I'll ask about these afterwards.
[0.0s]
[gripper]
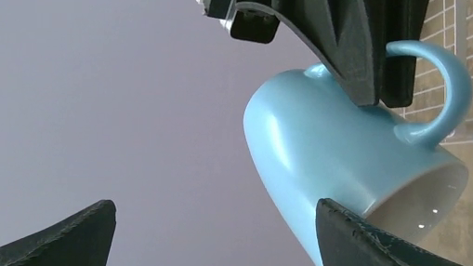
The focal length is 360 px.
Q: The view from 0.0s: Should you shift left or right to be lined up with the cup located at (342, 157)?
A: Right.
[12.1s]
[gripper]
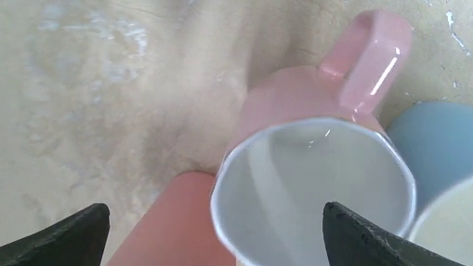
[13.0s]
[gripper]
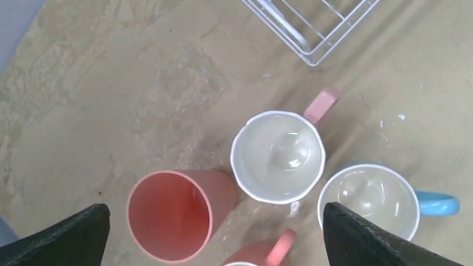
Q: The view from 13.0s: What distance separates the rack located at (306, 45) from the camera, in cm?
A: About 41 cm.
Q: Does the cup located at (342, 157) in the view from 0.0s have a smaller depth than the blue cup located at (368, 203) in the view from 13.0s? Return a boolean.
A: True
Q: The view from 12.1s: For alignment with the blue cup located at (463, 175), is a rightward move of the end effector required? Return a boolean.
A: True
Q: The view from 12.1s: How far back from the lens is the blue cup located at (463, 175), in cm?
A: About 15 cm.
